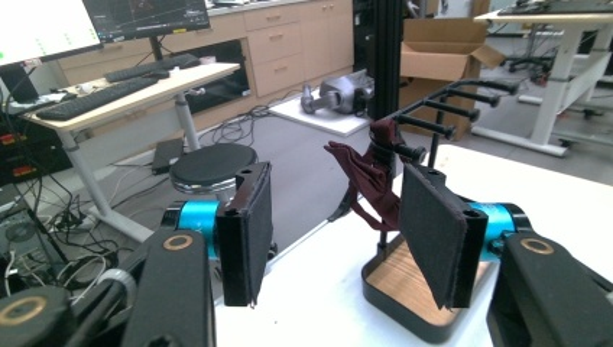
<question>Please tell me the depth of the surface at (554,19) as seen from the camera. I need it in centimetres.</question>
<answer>142</answer>
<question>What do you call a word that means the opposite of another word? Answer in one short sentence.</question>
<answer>A word that means the opposite of another is called an antonym.</answer>
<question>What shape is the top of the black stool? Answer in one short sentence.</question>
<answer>The top of the stool is round.</answer>
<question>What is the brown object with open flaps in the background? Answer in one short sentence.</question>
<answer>It is an open cardboard box.</answer>
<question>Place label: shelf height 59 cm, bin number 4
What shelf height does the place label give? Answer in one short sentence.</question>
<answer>The label gives a shelf height of 59 cm.</answer>
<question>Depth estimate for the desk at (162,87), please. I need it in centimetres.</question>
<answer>124</answer>
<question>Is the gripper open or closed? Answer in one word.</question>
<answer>Open</answer>
